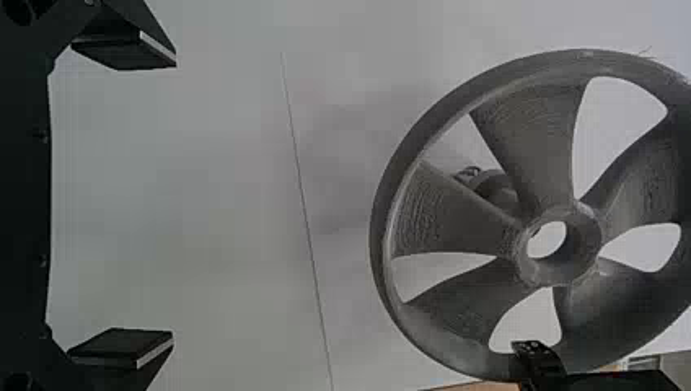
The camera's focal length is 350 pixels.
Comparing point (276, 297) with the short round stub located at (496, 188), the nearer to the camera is the short round stub located at (496, 188).
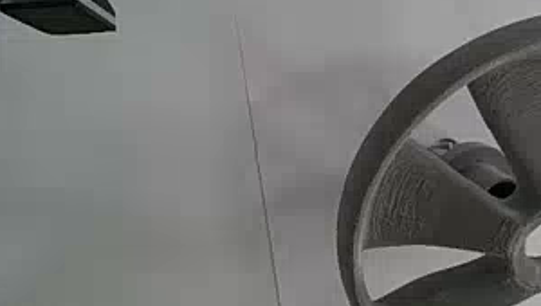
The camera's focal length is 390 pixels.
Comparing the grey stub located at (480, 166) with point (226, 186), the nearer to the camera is the grey stub located at (480, 166).
